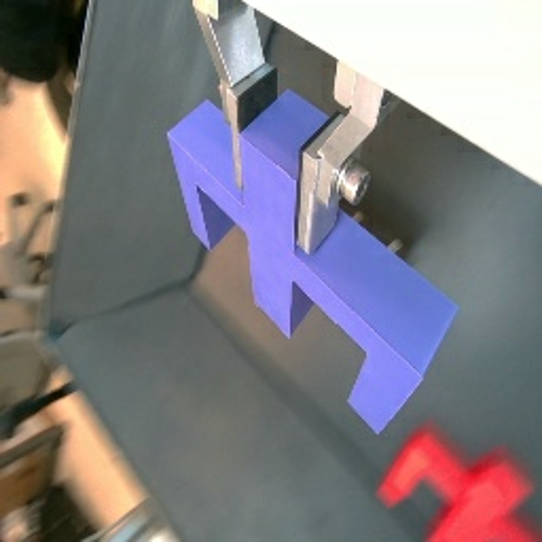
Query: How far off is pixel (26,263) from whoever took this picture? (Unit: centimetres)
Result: Approximately 244.5 cm.
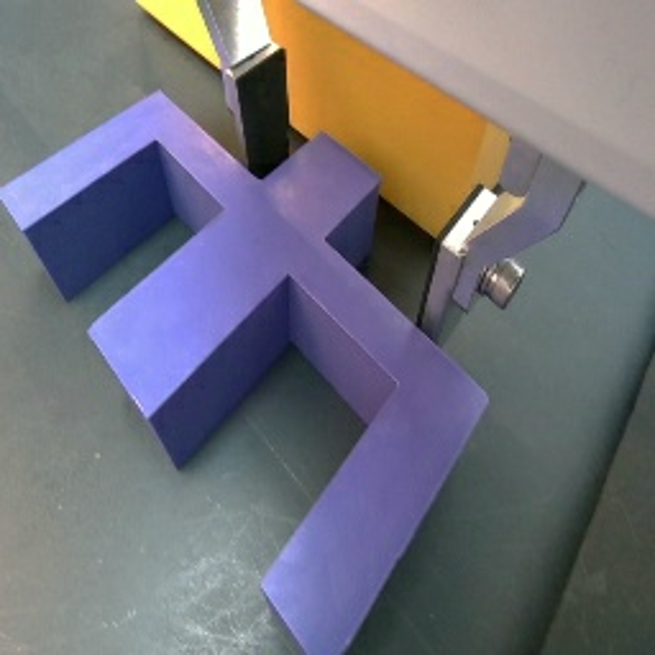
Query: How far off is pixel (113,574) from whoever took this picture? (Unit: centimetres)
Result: Approximately 11.4 cm.
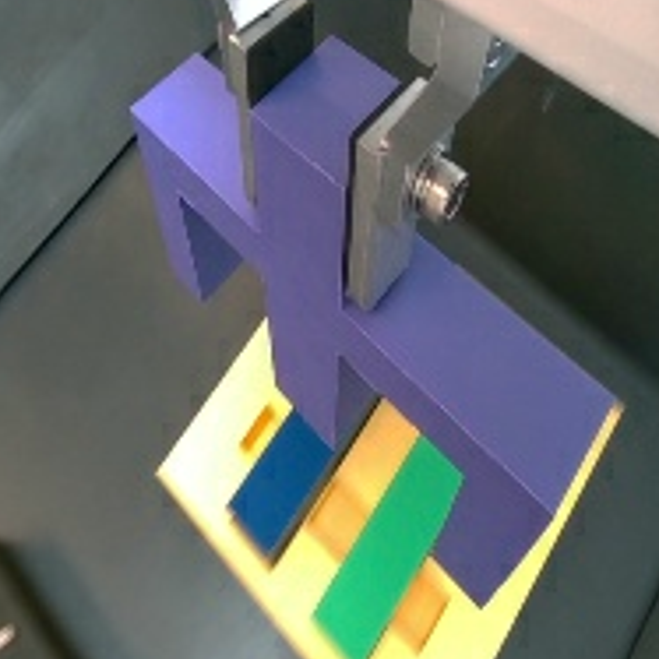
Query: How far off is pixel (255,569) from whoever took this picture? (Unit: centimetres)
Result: Approximately 36.3 cm.
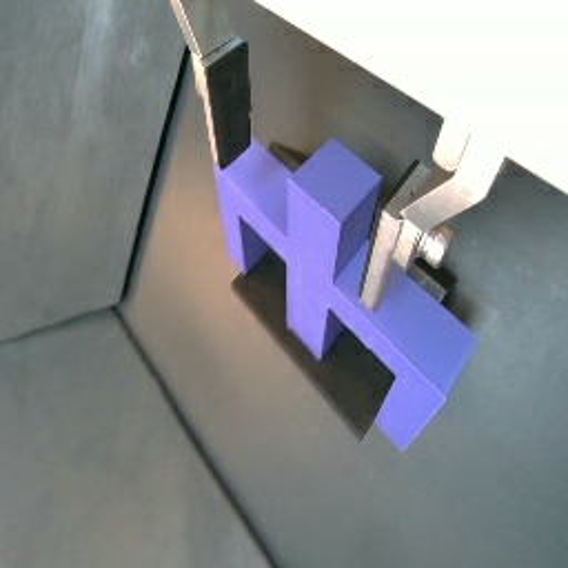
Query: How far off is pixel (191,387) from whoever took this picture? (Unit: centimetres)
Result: Approximately 34.4 cm.
